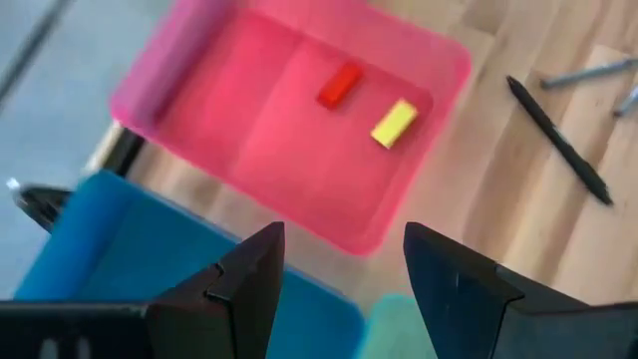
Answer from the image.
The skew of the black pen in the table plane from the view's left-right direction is 60 deg.
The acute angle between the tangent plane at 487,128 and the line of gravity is 90 deg.
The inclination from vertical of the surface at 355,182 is 89 deg.
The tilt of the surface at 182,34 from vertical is 3 deg.
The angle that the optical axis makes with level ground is 78 deg.
